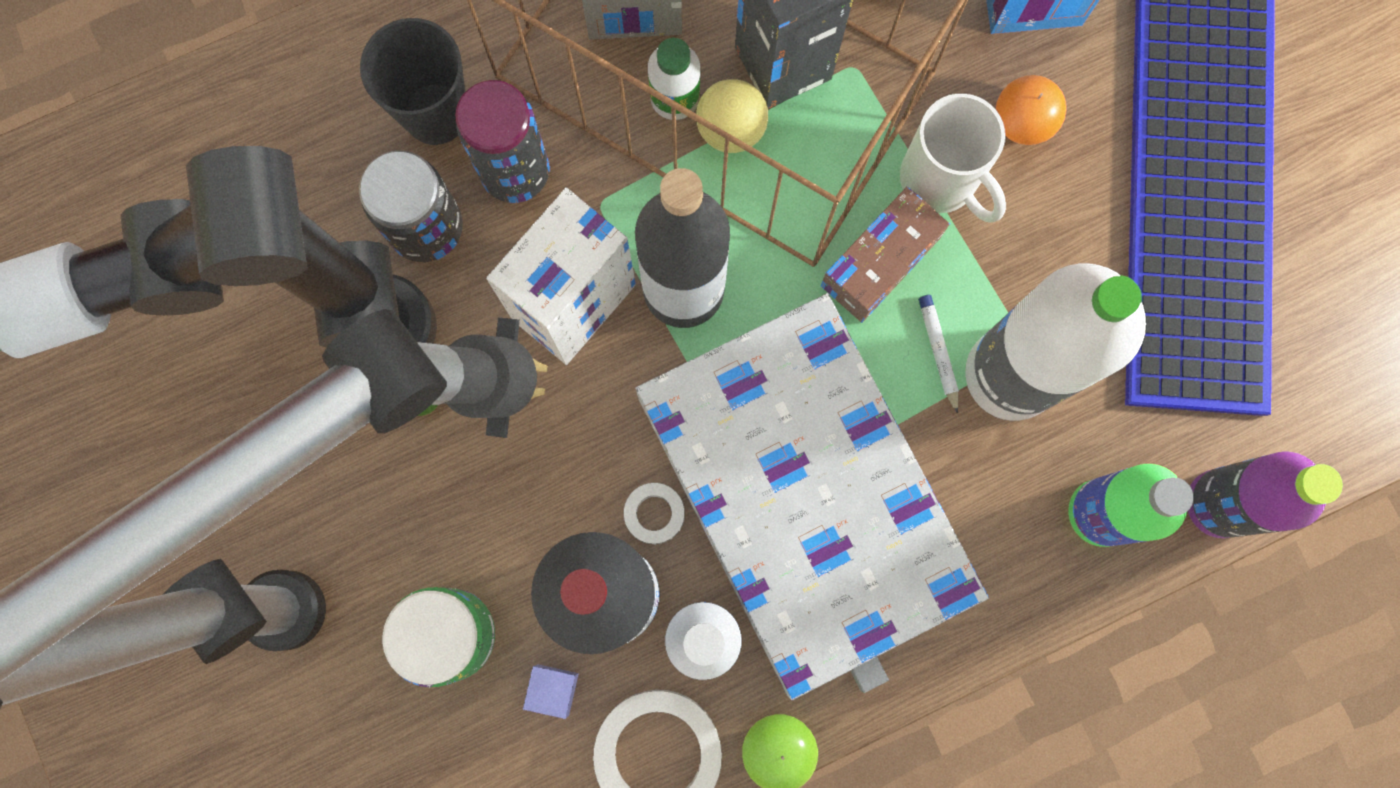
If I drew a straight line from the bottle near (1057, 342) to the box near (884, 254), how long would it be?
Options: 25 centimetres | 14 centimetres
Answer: 25 centimetres
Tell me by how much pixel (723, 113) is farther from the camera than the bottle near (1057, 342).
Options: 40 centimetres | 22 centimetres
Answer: 22 centimetres
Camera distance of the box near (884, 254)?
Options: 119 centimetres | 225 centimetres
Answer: 119 centimetres
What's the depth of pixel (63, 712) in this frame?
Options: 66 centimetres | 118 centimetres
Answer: 118 centimetres
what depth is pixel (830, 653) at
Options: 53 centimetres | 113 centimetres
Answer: 113 centimetres
